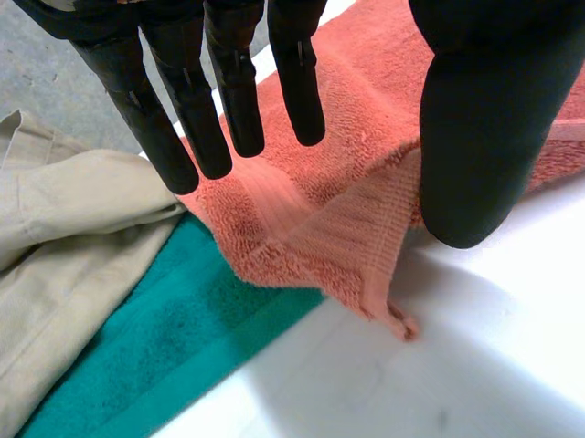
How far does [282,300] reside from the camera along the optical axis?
17.0 centimetres

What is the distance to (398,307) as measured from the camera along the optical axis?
14.0 centimetres

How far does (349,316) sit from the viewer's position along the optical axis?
0.149 m

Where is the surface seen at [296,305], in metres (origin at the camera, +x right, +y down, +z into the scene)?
(0.001, 0.038, 0.165)

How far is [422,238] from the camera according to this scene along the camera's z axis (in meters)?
0.155

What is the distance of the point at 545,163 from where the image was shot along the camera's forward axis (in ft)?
0.456

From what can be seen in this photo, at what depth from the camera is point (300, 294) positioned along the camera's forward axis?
0.168 meters

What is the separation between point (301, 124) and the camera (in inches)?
5.64

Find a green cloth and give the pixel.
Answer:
(165, 337)

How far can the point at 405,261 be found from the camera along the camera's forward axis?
0.152 m
